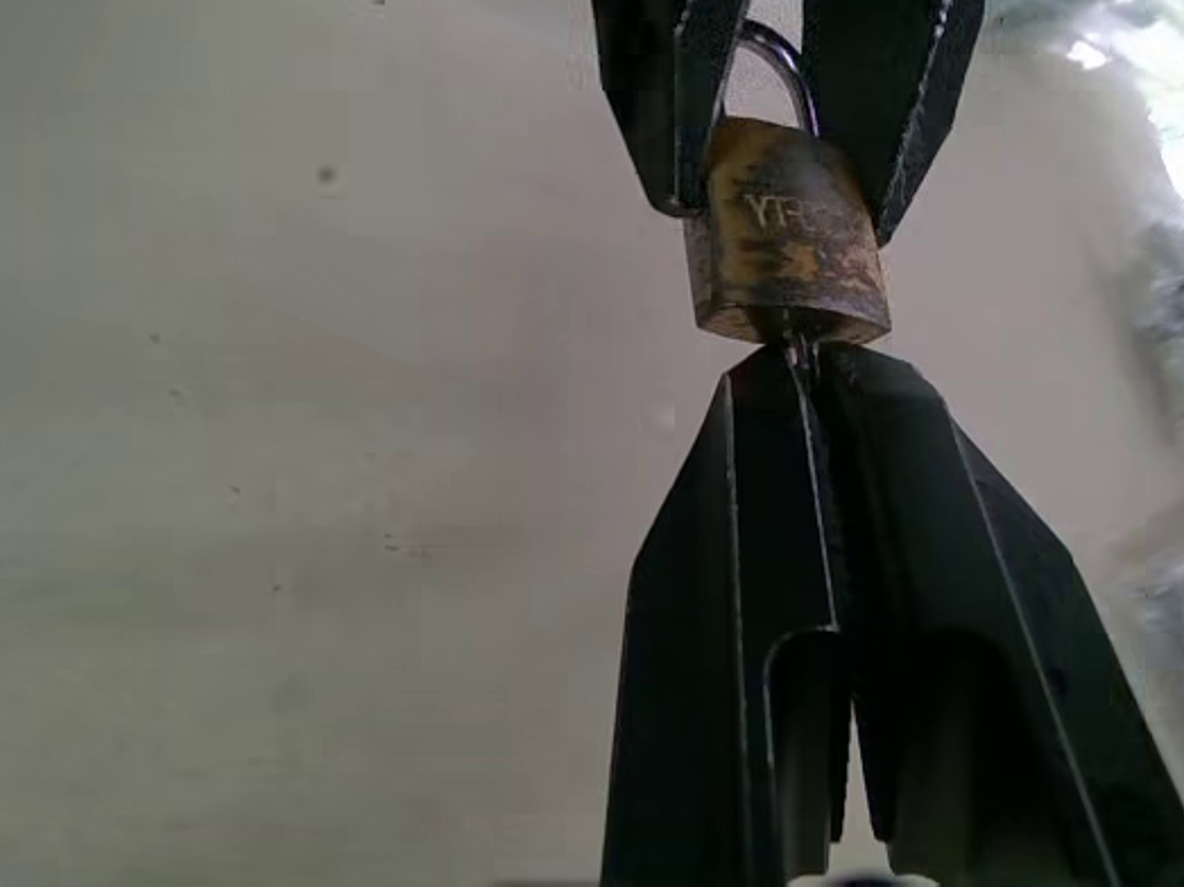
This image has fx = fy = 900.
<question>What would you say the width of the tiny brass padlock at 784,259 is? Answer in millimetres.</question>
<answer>To fit around the tiny brass padlock at 784,259, the fingers should spread 20 mm.</answer>
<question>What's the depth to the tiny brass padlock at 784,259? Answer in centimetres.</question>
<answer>The distance from the camera to the tiny brass padlock at 784,259 is 9.0 cm.</answer>
